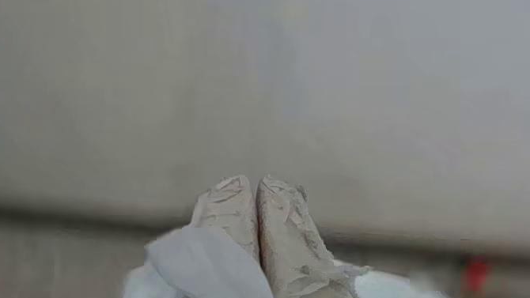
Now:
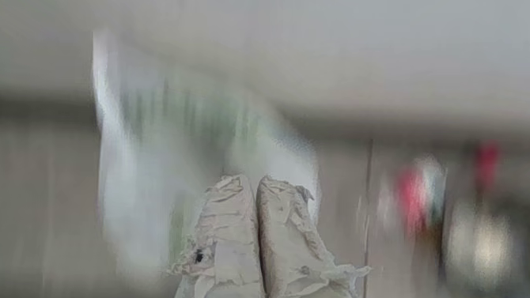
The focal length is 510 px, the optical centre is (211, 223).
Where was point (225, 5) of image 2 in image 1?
[227, 128]
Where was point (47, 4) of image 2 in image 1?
[68, 123]
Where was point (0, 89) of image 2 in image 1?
[14, 197]
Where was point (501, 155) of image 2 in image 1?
[491, 266]
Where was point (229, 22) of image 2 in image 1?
[229, 142]
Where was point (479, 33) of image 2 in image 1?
[455, 154]
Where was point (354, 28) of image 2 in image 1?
[342, 148]
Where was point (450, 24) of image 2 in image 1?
[428, 147]
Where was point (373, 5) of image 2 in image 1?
[358, 130]
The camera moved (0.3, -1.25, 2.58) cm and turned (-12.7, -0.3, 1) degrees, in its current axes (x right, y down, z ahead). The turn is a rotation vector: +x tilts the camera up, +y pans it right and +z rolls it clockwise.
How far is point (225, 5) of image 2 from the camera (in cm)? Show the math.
In image 1: (227, 128)
Lens distortion: small
With the camera's turn undone = (227, 128) rotated by (12.7, 0.3, -1) degrees = (228, 4)
Parallax in x = 228 - 225 = 3 px, too small to triangulate
Estimated depth ≈ 48.7 cm
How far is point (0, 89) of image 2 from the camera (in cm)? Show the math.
In image 1: (14, 197)
Lens distortion: small
With the camera's turn undone = (14, 197) rotated by (12.7, 0.3, -1) degrees = (9, 84)
Parallax in x = 9 - 0 = 9 px, too small to triangulate
Estimated depth ≈ 71.6 cm
